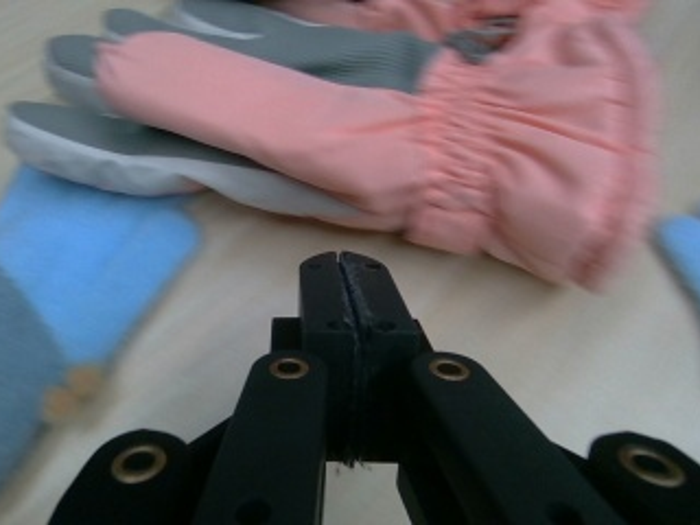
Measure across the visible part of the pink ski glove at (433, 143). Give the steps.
Actual size ≈ 12.5 cm
Edge pixels: (204, 143), (650, 143)
Size in the image = 650 − 204 = 446 px
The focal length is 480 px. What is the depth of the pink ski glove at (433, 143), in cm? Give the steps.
Depth = focal length × actual size ÷ size in the image = 480 × 12.5 ÷ 446 = 13.5 cm
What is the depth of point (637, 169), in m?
0.123
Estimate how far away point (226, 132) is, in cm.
14.2
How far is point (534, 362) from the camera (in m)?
0.152
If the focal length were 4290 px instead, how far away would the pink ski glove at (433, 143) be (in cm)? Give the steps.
Depth = focal length × actual size ÷ size in the image = 4290 × 12.5 ÷ 446 = 120.2 cm
